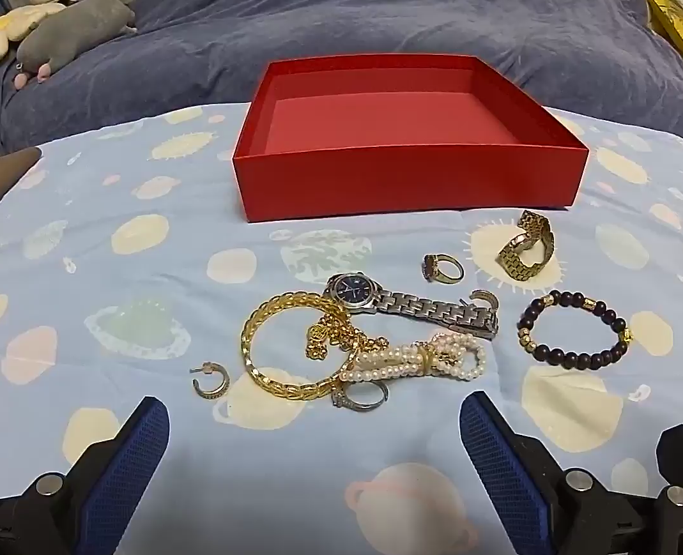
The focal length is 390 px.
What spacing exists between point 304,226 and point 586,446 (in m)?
0.205

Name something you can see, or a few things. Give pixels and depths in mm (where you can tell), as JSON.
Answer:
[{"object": "gold bangle", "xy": [292, 347]}, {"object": "empty red box", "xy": [408, 188], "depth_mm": 246}, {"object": "pearl bracelet", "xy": [416, 360]}, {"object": "silver watch", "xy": [411, 303], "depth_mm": 201}, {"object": "dark bead bracelet", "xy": [574, 327]}, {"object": "light blue planet-print cloth", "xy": [59, 312], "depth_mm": 205}]

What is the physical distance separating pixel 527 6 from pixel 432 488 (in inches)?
51.40

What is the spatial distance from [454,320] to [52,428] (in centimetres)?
21.4

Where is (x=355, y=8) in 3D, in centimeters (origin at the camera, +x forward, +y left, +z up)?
(87.2, -4.8, 71.0)

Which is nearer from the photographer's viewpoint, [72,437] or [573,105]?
[72,437]

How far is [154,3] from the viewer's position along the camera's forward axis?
1.024 m

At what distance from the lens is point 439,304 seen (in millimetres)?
199

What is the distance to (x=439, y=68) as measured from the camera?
403 millimetres

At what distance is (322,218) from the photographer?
10.14 inches

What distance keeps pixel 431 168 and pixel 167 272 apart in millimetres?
176

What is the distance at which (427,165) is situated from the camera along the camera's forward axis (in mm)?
234

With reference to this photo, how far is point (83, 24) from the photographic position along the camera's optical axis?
31.68 inches

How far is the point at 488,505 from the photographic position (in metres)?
0.130

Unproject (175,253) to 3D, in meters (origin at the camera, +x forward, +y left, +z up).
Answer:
(0.239, 0.106, 0.016)

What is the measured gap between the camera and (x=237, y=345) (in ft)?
0.620

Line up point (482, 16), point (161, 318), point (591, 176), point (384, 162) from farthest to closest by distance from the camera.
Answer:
point (482, 16) → point (591, 176) → point (384, 162) → point (161, 318)

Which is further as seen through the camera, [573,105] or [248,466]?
[573,105]
